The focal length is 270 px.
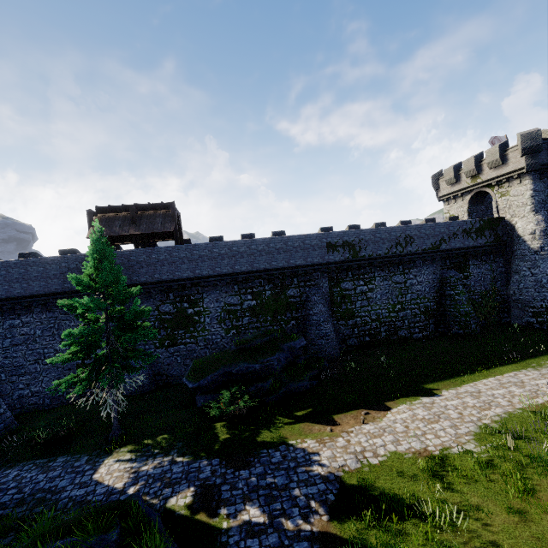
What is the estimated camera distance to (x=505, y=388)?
1431cm

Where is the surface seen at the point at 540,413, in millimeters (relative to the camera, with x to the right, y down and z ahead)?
(11187, 5872, 11492)

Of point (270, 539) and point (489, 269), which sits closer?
point (270, 539)

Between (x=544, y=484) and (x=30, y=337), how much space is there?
2779 cm

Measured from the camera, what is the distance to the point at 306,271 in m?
23.3

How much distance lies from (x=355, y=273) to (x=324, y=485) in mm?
17175

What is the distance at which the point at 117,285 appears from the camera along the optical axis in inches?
517

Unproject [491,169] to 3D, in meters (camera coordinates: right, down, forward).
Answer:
(21.29, -10.16, 26.77)

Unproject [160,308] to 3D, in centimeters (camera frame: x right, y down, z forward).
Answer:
(-873, 267, 2109)

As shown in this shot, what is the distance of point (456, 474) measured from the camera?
30.2 feet

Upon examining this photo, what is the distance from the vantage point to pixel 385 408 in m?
13.9

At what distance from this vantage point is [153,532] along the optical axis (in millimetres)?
6508

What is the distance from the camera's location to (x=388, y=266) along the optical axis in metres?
24.7

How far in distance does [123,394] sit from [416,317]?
25149 mm

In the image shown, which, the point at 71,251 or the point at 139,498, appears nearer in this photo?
the point at 139,498

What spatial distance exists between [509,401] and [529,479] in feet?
19.1

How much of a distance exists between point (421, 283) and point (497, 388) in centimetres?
1225

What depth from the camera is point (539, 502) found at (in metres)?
7.62

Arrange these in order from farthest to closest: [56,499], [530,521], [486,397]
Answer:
[486,397] > [56,499] > [530,521]

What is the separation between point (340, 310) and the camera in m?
23.9

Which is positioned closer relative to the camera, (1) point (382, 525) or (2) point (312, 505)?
(1) point (382, 525)

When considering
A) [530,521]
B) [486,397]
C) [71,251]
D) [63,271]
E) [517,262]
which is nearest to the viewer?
[530,521]

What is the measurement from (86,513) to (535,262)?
3340 centimetres
